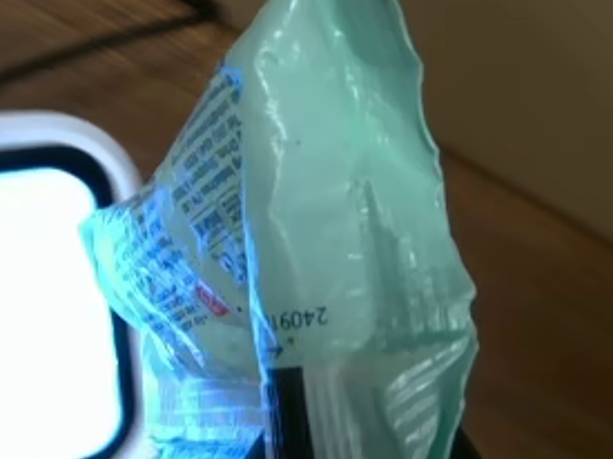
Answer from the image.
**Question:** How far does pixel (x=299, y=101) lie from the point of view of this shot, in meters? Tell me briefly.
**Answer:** Depth: 0.072 m.

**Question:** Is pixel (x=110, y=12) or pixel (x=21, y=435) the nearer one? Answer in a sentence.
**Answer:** Pixel (x=21, y=435) is nearer.

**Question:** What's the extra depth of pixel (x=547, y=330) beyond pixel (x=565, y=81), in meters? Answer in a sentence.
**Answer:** It's 0.095 m farther away.

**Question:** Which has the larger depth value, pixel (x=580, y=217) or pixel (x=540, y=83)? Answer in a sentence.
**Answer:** The farther one is pixel (x=580, y=217).

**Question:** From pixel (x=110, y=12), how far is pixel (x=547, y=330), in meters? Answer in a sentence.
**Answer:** They're about 0.271 m apart.

